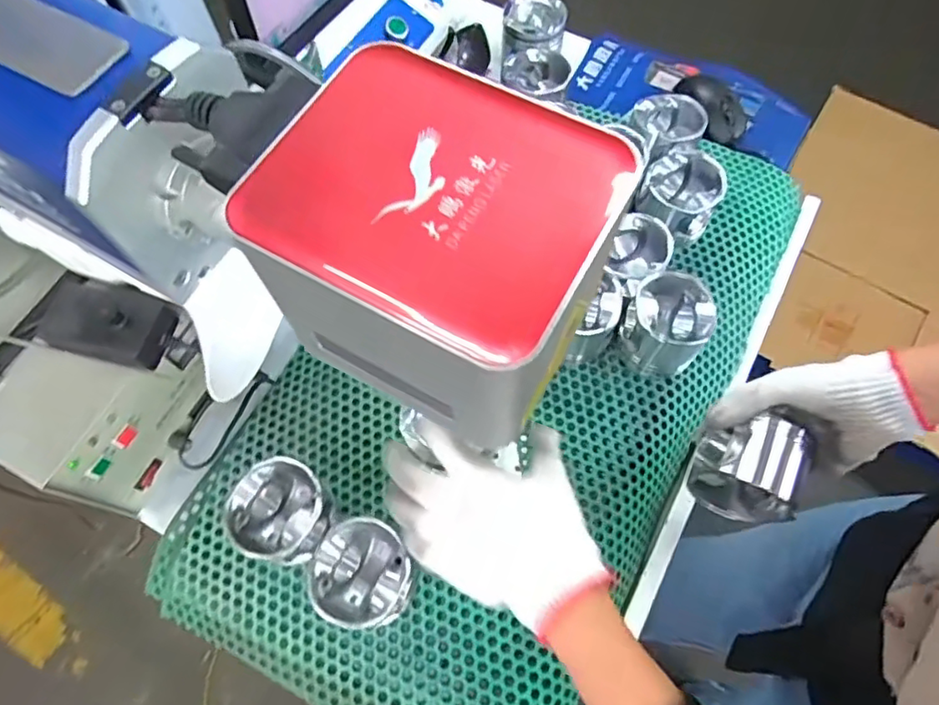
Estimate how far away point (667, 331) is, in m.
0.550
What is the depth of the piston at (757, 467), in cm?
47.1
